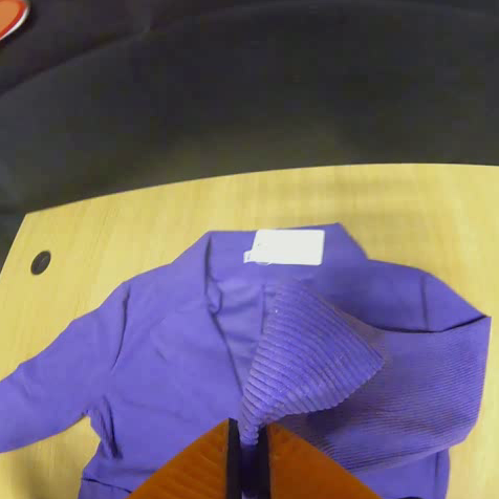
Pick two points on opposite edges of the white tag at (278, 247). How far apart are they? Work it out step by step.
True size ≈ 8.9 cm
Opposite edges: (252, 247), (323, 247)
Size in the image = 323 - 252 = 71 px
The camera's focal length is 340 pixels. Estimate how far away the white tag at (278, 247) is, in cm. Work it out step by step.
Distance from the camera = focal length × true size / size in the image = 340 × 8.9 / 71 = 42.6 cm
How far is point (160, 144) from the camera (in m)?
0.399
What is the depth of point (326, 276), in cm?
38.0
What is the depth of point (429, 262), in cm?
35.6
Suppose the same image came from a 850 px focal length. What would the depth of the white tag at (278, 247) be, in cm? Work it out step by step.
Distance from the camera = focal length × true size / size in the image = 850 × 8.9 / 71 = 106.5 cm
